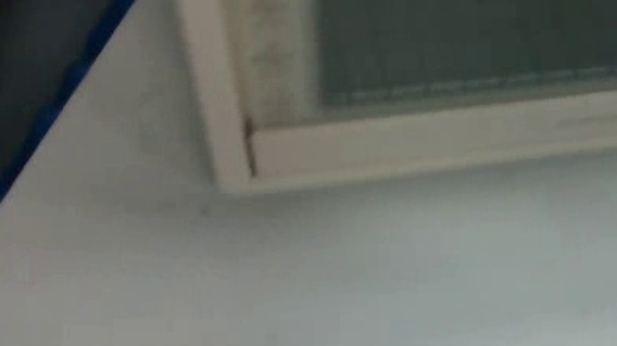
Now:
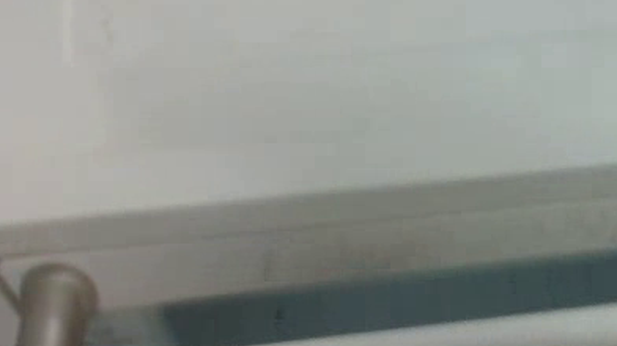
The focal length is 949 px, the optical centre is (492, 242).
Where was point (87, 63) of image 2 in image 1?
out of view
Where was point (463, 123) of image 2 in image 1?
out of view
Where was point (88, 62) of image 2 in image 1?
out of view
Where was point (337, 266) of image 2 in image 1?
out of view
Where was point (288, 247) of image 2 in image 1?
out of view
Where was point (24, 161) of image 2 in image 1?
out of view
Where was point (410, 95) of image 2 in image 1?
out of view
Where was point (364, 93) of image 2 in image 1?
out of view
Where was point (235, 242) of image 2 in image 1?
out of view
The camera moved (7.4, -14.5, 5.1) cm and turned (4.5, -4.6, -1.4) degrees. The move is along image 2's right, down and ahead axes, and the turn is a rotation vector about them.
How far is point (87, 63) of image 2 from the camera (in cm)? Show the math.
Match in image 1: out of view, so can't triangulate
Depth by eye: about 30.7 cm
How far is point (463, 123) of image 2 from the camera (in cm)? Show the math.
Match in image 1: out of view, so can't triangulate
Depth by eye: about 30.3 cm
